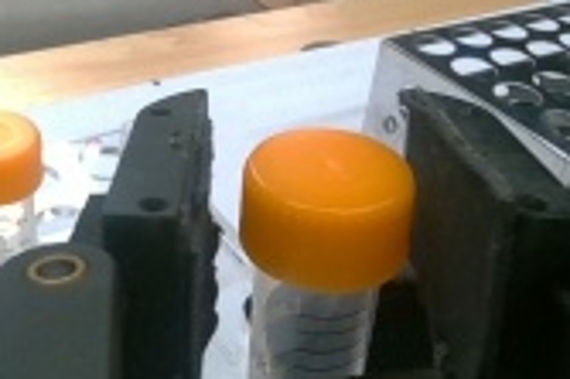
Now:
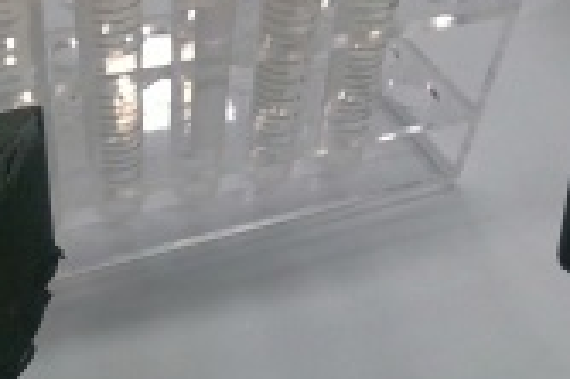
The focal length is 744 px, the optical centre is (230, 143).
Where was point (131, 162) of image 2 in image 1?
out of view
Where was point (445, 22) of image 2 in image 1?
hidden
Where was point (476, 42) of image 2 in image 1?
hidden
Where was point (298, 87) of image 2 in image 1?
out of view
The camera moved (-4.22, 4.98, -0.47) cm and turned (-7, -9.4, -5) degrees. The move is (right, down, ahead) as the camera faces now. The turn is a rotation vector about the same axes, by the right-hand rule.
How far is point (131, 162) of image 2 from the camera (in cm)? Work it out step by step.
Match in image 1: out of view, so can't triangulate
Depth ≈ 19.8 cm
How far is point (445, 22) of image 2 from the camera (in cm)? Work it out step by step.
Match in image 1: hidden, so can't triangulate
Depth ≈ 19.9 cm
